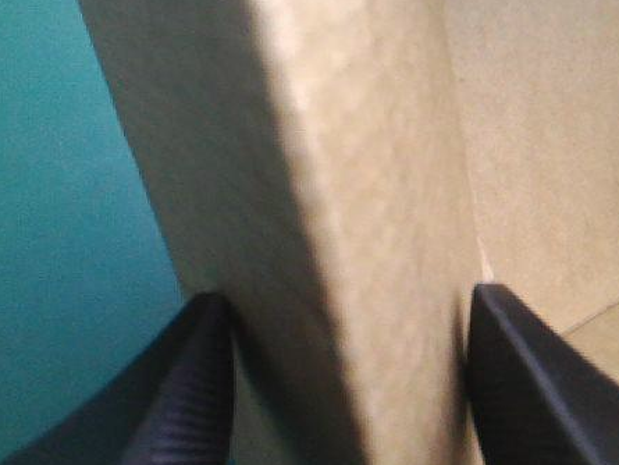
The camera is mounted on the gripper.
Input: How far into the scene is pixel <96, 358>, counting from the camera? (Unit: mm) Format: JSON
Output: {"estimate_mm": 295}
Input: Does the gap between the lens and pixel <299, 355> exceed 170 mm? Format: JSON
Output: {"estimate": false}
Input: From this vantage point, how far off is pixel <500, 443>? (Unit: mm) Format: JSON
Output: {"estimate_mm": 103}
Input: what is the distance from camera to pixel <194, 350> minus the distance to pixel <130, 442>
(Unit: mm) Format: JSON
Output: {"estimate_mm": 21}
